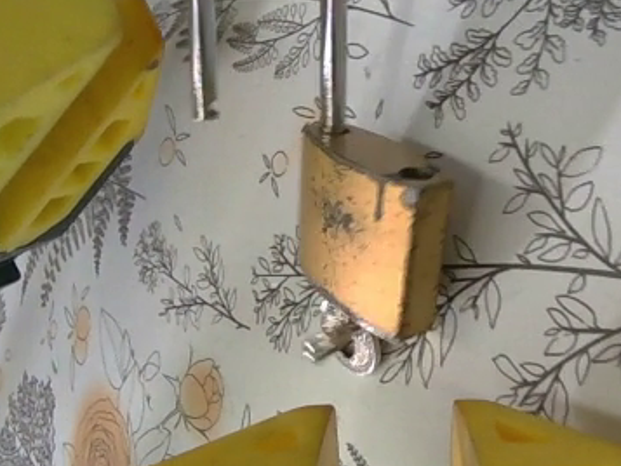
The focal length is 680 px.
[request] Camera-to-brass padlock at pixel <371, 228> range? I need it in inches. Reply in plain English.
[reply] It's 4.0 inches away.
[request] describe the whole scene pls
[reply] A scuffed brass padlock lies unlocked near the middle, with its silver shackle running out of the top of the frame and a key in its underside. The surface beneath is off-white with grey leafy sprigs and peach-coloured flowers. Yellow gripper parts show at the upper left and along the bottom edge.
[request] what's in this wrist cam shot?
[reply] An open, worn brass padlock with a key in its base lies on a pale surface printed with flowers and leafy sprigs, with yellow gripper parts at the edges.
[request] how far away is the point at <230, 275> from the camera in this shot
I need it in inches. Reply in plain English.
[reply] Depth: 6.2 inches.
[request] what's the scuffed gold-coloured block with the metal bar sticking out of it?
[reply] It's a padlock with its shackle open.
[request] What's the z-distance of the small key at pixel <345, 345> from the camera? I need it in inches. Reply in plain English.
[reply] Roughly 5.0 inches.
[request] How far is the point at <246, 73> from where the picture was taken? I need it in inches. Reply in plain English.
[reply] Around 6.3 inches.
